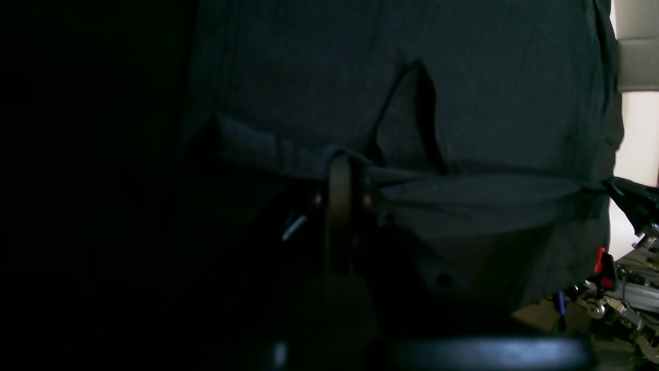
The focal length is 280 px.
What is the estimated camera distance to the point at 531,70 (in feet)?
1.045

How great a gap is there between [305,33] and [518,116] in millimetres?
269

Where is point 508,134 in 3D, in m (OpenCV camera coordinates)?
(0.192, -0.060, 0.307)

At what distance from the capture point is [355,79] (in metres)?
0.189

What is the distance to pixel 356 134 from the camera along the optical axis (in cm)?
19.5

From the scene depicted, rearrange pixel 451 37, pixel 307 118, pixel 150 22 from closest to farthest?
1. pixel 150 22
2. pixel 307 118
3. pixel 451 37

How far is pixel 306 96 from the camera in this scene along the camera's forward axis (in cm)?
17.0

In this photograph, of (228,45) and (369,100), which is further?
(369,100)

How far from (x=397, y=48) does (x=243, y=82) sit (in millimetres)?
120

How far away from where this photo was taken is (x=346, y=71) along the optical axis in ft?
0.603

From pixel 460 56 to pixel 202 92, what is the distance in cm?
22.1

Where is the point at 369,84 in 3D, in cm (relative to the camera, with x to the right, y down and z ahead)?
(2.5, -7.3, 19.6)

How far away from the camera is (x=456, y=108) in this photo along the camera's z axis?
25.4cm

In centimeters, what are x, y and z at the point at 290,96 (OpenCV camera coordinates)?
(-2.6, -5.4, 16.4)

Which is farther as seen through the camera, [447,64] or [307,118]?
[447,64]

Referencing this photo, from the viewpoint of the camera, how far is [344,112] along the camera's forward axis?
187 mm

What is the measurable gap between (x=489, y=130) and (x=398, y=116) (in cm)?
13.2

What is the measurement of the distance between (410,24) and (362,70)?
61 millimetres

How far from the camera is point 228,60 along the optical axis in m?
0.144

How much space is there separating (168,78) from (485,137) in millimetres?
274

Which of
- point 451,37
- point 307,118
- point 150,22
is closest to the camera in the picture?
point 150,22

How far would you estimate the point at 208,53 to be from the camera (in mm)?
138
